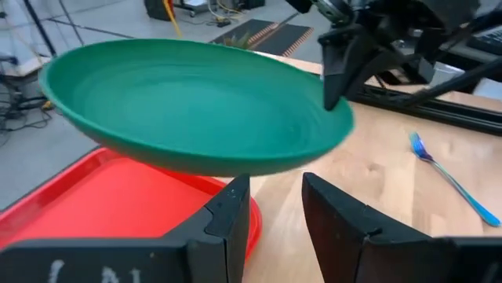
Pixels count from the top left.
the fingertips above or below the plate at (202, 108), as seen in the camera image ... Below
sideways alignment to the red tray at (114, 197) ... Left: 10 inches
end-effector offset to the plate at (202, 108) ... Left: 2 inches, then up: 0 inches, then forward: 6 inches
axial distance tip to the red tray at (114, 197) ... 11 inches
